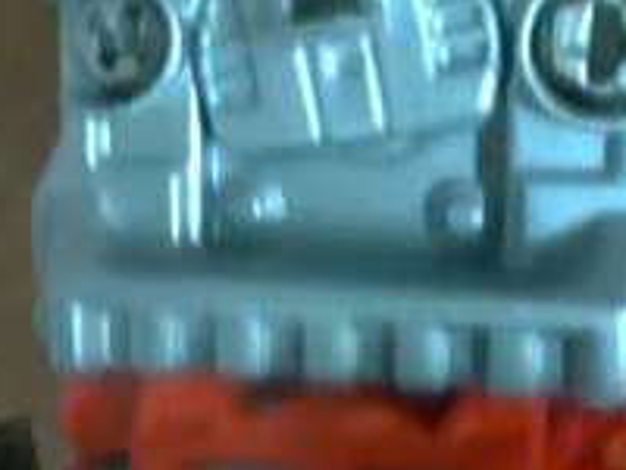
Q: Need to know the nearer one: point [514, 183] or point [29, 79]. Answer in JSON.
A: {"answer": "point [514, 183]"}
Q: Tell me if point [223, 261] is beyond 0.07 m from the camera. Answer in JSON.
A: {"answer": true}
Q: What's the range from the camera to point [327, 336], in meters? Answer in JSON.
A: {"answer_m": 0.080}
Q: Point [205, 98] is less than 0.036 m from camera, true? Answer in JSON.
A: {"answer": false}
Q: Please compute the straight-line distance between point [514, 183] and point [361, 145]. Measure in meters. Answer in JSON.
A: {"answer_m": 0.013}
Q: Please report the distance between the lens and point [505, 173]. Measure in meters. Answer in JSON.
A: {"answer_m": 0.080}
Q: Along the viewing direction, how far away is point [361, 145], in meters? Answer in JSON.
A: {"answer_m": 0.081}
